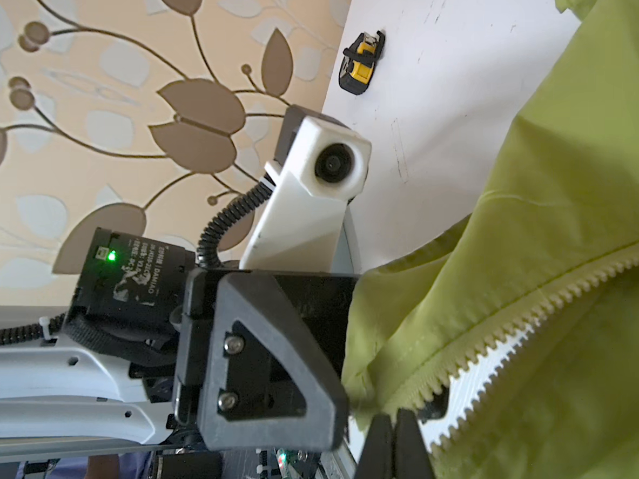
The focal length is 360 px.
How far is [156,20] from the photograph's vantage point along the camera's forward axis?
0.629 m

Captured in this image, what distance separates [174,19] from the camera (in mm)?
636

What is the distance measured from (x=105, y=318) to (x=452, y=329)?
7.75 inches

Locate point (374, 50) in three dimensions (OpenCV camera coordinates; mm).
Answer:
(77, -240, 478)

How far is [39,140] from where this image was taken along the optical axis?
2.060 ft

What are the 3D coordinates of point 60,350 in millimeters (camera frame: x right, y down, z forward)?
(-166, 68, 286)

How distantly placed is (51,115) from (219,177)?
237 millimetres

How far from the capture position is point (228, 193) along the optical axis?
726mm

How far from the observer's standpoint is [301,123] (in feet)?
0.560

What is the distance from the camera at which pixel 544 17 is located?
0.769 ft

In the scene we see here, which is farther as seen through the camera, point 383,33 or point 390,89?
point 383,33

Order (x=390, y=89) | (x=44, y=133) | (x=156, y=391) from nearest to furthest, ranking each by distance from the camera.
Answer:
(x=156, y=391), (x=390, y=89), (x=44, y=133)

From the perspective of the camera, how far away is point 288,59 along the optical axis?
69.8 centimetres

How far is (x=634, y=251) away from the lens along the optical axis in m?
0.117

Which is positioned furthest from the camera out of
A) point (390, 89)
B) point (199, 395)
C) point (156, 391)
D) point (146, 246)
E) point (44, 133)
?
point (44, 133)

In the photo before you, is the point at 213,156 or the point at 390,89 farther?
the point at 213,156

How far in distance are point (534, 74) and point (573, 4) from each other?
2.58 inches

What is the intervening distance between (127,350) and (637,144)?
294 millimetres

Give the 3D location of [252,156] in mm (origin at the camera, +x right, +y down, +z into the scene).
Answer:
(-116, -149, 722)

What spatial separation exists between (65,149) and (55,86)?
0.084 metres

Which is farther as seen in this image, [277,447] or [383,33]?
[383,33]

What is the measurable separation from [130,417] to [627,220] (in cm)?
40.0

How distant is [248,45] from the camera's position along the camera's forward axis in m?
0.674
